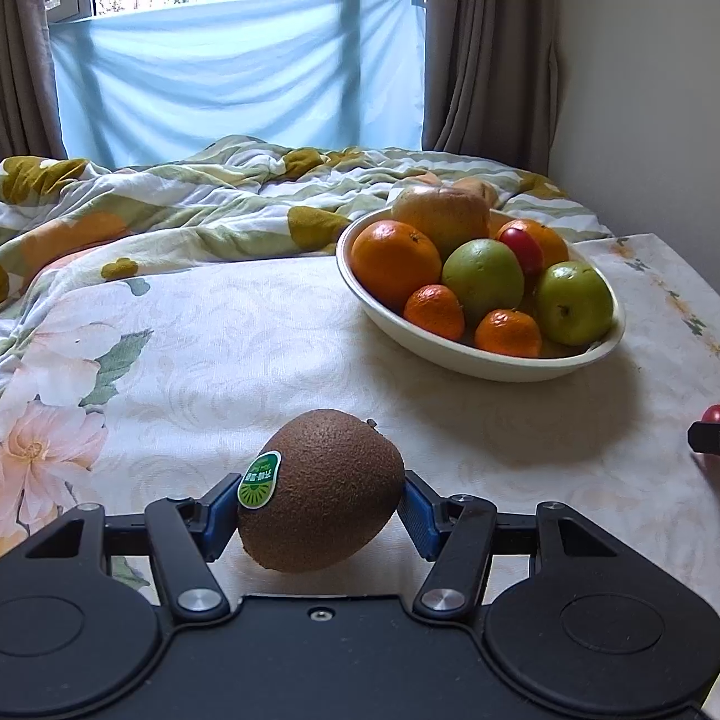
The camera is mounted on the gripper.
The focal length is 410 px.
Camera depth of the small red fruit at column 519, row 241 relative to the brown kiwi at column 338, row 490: farther.
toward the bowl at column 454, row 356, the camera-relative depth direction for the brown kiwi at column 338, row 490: farther
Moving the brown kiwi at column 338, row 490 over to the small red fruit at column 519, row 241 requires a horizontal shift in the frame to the right.
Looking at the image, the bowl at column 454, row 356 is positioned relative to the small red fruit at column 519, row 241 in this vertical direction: down.
